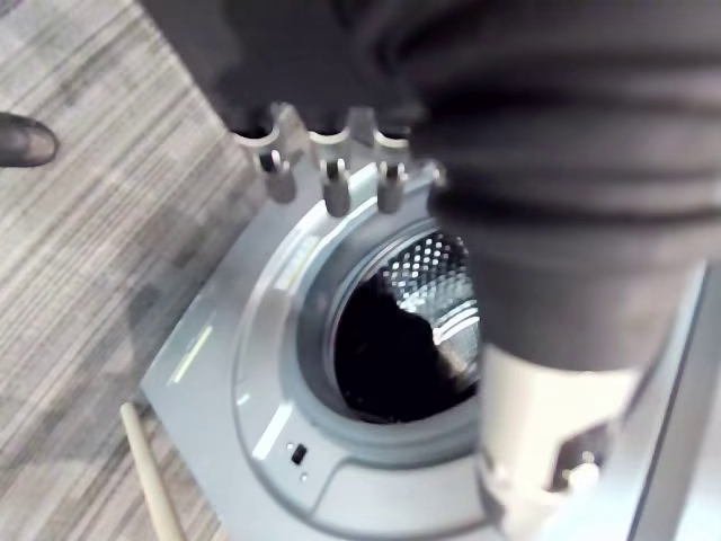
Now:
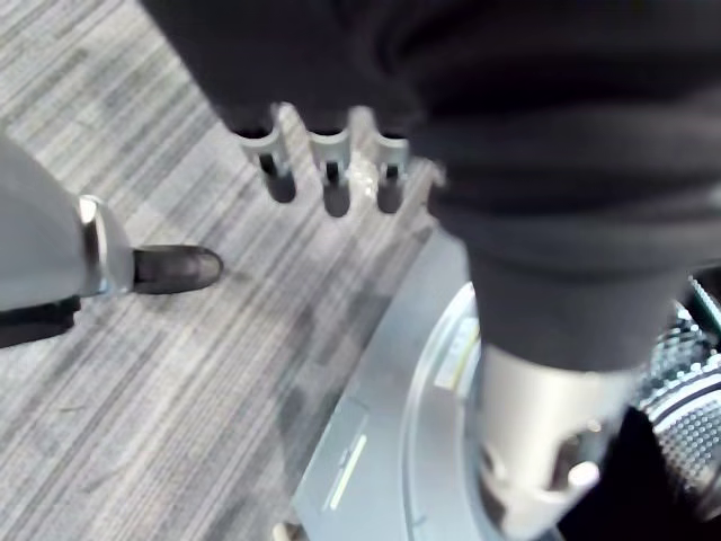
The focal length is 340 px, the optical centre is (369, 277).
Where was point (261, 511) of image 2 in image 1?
[108, 392]
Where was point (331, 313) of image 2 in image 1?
[190, 217]
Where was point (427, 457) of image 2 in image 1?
[256, 339]
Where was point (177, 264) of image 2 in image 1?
[1, 135]
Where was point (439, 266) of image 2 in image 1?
[301, 187]
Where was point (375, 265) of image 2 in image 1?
[242, 176]
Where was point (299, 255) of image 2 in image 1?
[155, 149]
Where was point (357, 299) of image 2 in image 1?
[220, 207]
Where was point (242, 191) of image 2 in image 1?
[86, 63]
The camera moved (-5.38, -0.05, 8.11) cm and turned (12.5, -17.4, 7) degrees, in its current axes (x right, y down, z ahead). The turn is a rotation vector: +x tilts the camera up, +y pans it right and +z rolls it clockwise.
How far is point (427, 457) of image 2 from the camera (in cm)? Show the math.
Same point in image 1: (256, 339)
Lens distortion: small
With the camera's turn undone = (256, 339) rotated by (-12.5, 17.4, -7) degrees = (372, 423)
Disparity in x = 372 - 427 = -55 px
Pixels from centre = 372 - 369 = 3 px
Depth = (focal length * move right - pixels from centre * move ahead) / disparity = (340 * (-5.38) - 3 * 8.11) / (-55) = (-1829.2 - 24.33) / (-55) = -1853.53 / (-55) = 33.7 cm
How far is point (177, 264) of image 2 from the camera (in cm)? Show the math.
Same point in image 1: (1, 135)
Lens distortion: small
With the camera's turn undone = (1, 135) rotated by (-12.5, 17.4, -7) degrees = (177, 265)
Disparity in y = 265 - 264 = 1 px, too small to triangulate
Depth by eye ≈ 46.7 cm
